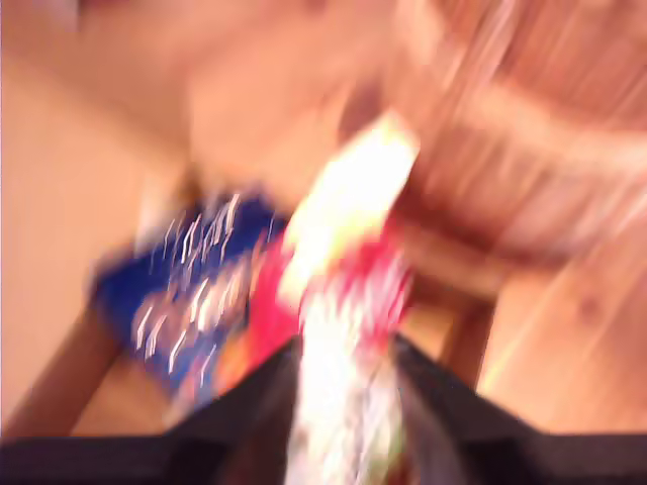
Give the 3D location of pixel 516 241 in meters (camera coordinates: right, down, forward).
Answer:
(0.126, -0.004, 0.311)

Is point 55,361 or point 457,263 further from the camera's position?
point 457,263

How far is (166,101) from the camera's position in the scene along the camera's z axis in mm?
385

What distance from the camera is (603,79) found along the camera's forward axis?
13.68 inches

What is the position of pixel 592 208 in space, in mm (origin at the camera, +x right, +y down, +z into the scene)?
(152, -23, 267)

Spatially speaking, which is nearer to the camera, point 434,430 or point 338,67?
point 434,430

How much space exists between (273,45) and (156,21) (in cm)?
11.2

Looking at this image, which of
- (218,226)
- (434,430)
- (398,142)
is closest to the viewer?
(434,430)

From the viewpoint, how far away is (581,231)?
11.28 inches

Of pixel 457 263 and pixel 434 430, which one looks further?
pixel 457 263

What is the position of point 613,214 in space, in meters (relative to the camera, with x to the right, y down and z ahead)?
(0.167, -0.020, 0.272)

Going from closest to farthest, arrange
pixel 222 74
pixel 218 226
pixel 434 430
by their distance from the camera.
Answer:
pixel 434 430 → pixel 218 226 → pixel 222 74

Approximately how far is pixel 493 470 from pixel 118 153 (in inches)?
10.32

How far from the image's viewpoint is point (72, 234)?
0.807ft

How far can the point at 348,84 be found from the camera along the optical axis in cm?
41.2

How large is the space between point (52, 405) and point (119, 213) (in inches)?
4.18

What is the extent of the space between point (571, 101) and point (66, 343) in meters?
0.400

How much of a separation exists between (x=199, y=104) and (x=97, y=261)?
0.620ft

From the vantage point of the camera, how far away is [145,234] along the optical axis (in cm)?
25.7

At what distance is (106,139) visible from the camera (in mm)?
264

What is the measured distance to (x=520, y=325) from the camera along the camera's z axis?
319 millimetres

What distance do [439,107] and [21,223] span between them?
0.775ft

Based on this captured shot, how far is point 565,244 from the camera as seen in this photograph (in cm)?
30.0
